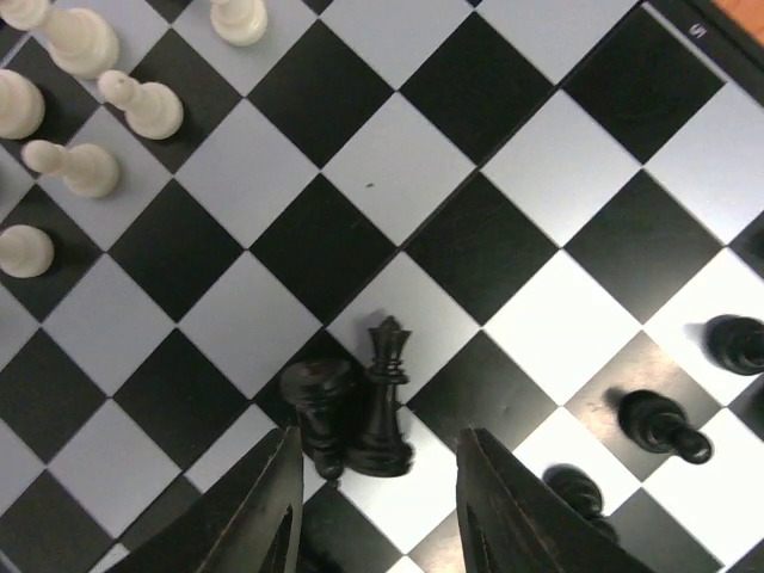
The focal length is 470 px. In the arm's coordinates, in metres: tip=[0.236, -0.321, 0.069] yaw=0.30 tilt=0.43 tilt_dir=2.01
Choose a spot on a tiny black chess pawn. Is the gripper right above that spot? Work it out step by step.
Tiny black chess pawn: pixel (314, 384)
Spot straight below the gripper: (388, 416)
Error right in the image ≈ -0.018 m
Error up in the image ≈ 0.010 m
Image right, in the arm's axes = (cos(yaw), sin(yaw)) = (cos(0.30), sin(0.30)) = (0.955, 0.296)
Image up, in the arm's axes = (-sin(yaw), cos(yaw)) = (-0.296, 0.955)
Move = error right × image right + error up × image up = -0.018 × (0.955, 0.296) + 0.010 × (-0.296, 0.955) = (-0.020, 0.004) m
Target = tip + move = (0.236, -0.321) + (-0.020, 0.004) = (0.216, -0.317) m
Length of the move = √((-0.020)² + 0.004²) = 0.02040 m
Lined up (within 0.02 m)? 0.02040 ≥ 0.02, so no
